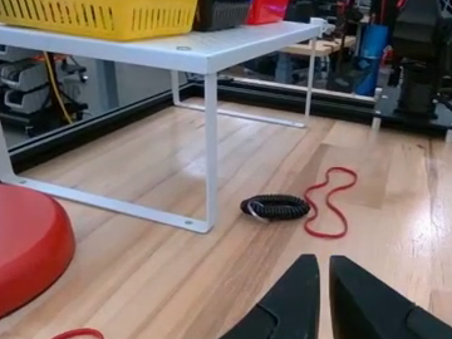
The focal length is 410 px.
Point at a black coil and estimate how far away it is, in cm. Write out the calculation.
Position in the image: (278, 207)
Edges: (240, 207), (309, 207)
Span in the image = 309 - 240 = 69 px
Actual span ~ 6.0 cm
Depth = focal length * actual span / span in the image = 410 * 6.0 / 69 = 35.7 cm
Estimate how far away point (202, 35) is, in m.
0.341
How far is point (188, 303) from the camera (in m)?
0.255
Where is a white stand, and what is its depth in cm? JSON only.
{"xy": [200, 52], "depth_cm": 26.7}
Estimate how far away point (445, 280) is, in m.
0.296
